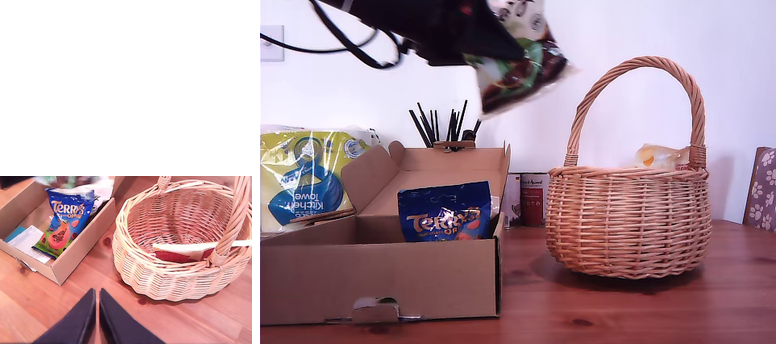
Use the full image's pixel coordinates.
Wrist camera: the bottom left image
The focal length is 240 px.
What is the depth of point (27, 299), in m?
0.455
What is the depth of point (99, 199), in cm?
49.5
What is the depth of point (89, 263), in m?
0.486
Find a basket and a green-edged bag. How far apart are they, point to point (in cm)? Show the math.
Basket: pixel (169, 270), depth ≈ 32.0 cm
Green-edged bag: pixel (57, 238), depth ≈ 49.1 cm
Offset across the image ≈ 18.2 cm
Depth offset = 49.1 − 32.0 = 17.1 cm
Total distance = √(offset across the image² + depth offset²) = √(18.2² + 17.1²) = 25.0 cm
